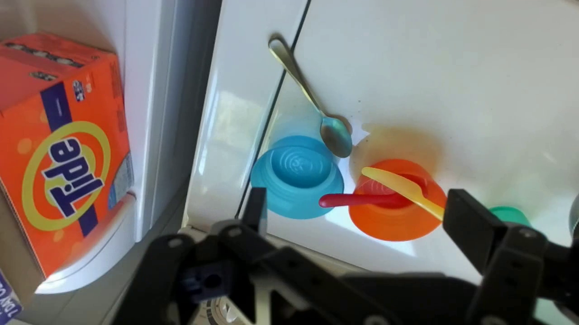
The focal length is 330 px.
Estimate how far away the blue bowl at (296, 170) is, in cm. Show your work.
Physical span ≈ 12.1 cm
Edge pixels: (273, 144), (323, 214)
Span in the image = sqrt((323 - 273)^2 + (214 - 144)^2) = 86 px
Depth = focal length * physical span / span in the image = 330 * 12.1 / 86 = 46.4 cm
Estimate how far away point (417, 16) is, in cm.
31.9
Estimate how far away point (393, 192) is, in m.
0.441
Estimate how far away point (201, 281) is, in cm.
11.2
